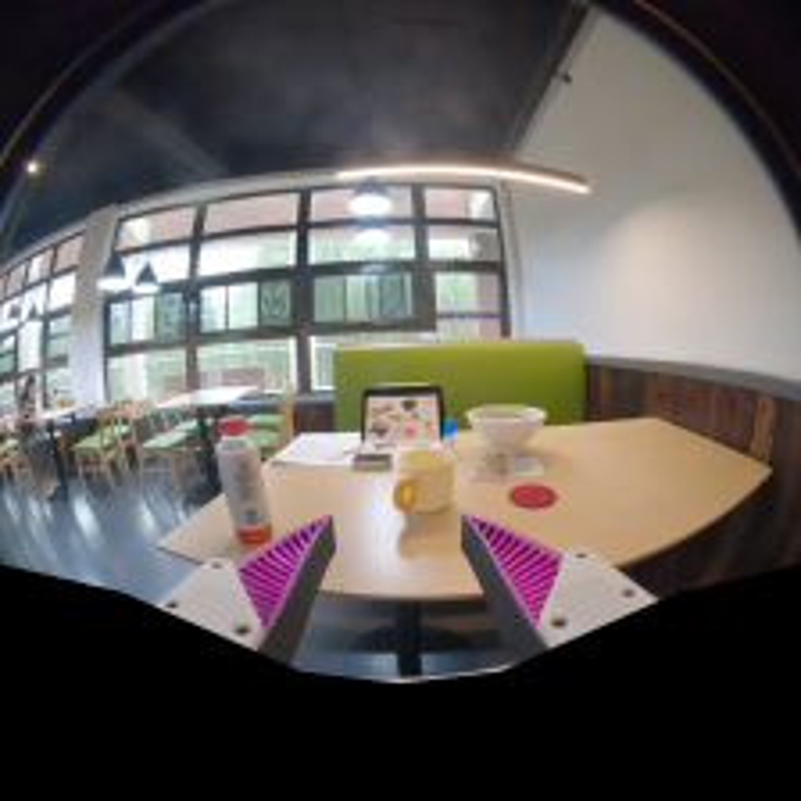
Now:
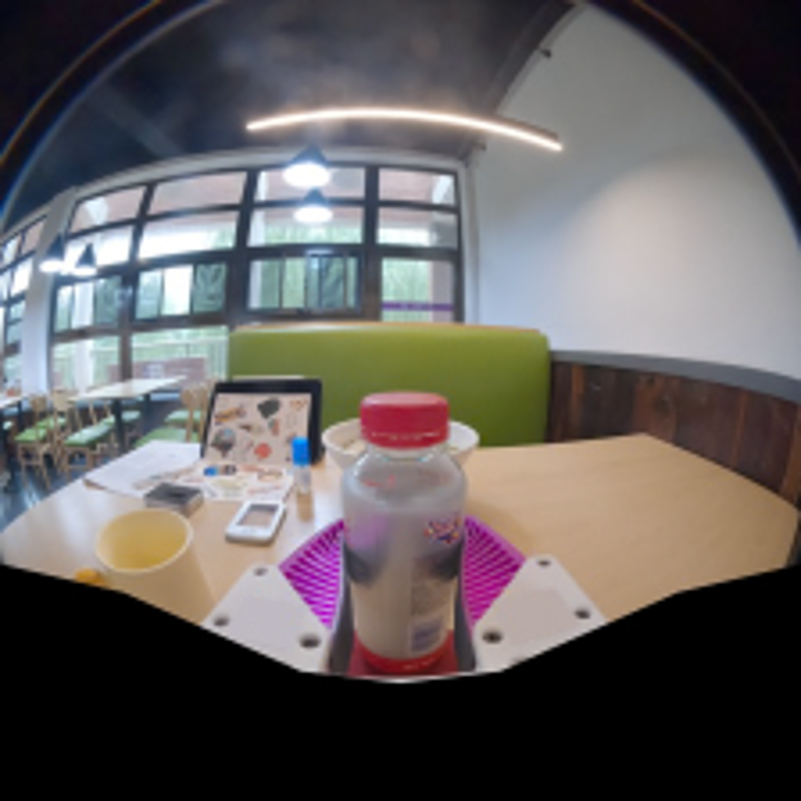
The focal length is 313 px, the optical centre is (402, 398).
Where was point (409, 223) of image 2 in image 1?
[454, 238]
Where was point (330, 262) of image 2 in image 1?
[388, 278]
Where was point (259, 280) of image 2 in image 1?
[321, 295]
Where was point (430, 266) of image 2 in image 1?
[477, 278]
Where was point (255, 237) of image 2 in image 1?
[314, 255]
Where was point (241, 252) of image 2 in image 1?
[303, 269]
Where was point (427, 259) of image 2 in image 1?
[473, 271]
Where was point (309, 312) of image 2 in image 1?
[373, 325]
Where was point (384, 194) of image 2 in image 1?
[430, 212]
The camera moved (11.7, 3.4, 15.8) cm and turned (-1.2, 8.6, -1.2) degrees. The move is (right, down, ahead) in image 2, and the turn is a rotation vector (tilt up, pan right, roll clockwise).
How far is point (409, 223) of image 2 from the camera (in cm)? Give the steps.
In image 1: (454, 238)
Lens distortion: too large to triangulate
Depth: about 303.5 cm
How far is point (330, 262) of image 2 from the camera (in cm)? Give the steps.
In image 1: (388, 278)
Lens distortion: too large to triangulate
Depth: about 287.1 cm
